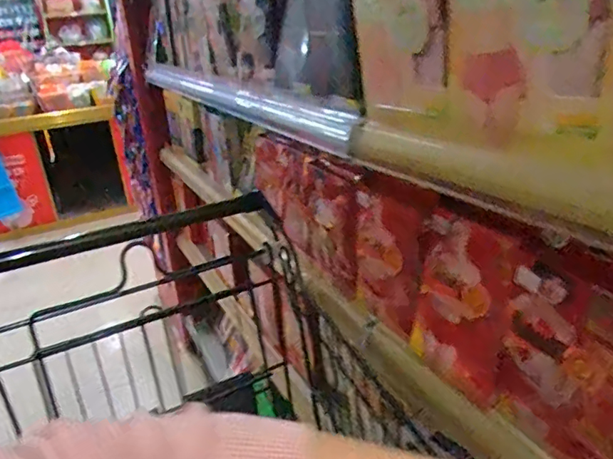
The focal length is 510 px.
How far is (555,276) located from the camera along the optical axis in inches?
15.06

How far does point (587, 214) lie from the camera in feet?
1.056

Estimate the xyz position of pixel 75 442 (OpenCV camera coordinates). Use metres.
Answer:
(-0.108, 0.100, 0.237)

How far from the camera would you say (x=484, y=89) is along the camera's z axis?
1.257 ft

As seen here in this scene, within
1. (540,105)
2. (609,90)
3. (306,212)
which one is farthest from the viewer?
(306,212)

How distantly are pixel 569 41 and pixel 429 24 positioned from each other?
4.87 inches

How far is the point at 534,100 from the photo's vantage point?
34.6 centimetres

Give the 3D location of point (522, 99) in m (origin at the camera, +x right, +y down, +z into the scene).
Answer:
(0.152, -0.092, 0.358)

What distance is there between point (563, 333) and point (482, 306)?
94 mm

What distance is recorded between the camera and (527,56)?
34.2 centimetres

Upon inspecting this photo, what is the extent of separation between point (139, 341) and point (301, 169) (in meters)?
0.345

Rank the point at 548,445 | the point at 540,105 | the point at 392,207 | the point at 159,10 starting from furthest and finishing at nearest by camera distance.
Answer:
1. the point at 159,10
2. the point at 392,207
3. the point at 548,445
4. the point at 540,105

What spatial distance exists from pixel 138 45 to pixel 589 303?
6.235 feet

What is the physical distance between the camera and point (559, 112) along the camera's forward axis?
1.087 feet

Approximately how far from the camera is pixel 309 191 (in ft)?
2.479

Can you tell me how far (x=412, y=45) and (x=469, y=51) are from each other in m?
0.065

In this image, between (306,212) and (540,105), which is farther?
(306,212)

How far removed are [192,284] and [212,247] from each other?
142 millimetres

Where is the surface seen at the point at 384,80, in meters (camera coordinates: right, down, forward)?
(0.076, -0.145, 0.493)

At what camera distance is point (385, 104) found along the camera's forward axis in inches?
19.67

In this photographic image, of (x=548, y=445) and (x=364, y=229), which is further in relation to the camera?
(x=364, y=229)

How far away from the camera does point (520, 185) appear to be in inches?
14.76

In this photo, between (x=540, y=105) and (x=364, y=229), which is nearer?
(x=540, y=105)
